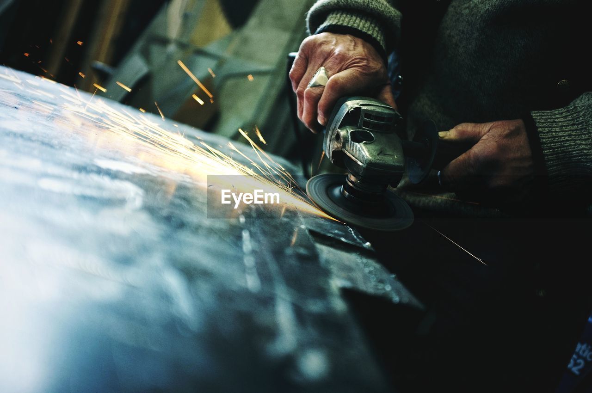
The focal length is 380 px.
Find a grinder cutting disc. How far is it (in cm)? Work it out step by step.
Pixel: (358, 211)
Edge pixels: (306, 187), (411, 223)
Size in the image = sqrt((411 - 306)^2 + (223 - 187)^2) = 111 px
True size ≈ 12.4 cm
Distance from the camera = focal length * true size / size in the image = 380 * 12.4 / 111 = 42.5 cm
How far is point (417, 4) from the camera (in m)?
0.524
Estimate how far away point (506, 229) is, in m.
0.446
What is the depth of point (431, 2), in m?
0.516
